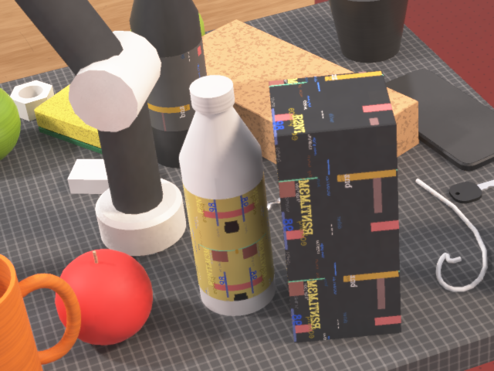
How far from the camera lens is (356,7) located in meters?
1.11

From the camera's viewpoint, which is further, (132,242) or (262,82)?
(262,82)

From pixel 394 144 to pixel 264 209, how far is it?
13.3cm

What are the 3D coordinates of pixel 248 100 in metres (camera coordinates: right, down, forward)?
(0.001, -0.076, 1.032)

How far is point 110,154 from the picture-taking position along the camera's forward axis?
2.945 ft

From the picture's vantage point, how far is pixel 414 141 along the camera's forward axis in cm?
102.5

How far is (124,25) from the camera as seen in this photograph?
4.728ft

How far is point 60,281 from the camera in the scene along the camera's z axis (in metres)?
0.78

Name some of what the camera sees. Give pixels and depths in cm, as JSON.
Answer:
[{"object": "phone", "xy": [449, 119], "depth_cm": 104.5}]

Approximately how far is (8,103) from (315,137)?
0.41 metres

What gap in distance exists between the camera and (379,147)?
29.13 inches

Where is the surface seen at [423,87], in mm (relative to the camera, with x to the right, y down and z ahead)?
(169, -94, 1093)

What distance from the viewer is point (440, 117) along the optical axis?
41.30 inches

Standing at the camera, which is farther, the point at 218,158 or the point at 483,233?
the point at 483,233

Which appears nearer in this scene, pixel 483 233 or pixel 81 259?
pixel 81 259

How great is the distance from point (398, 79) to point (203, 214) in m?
0.36

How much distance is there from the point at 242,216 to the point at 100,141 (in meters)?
0.15

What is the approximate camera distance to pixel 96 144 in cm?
106.4
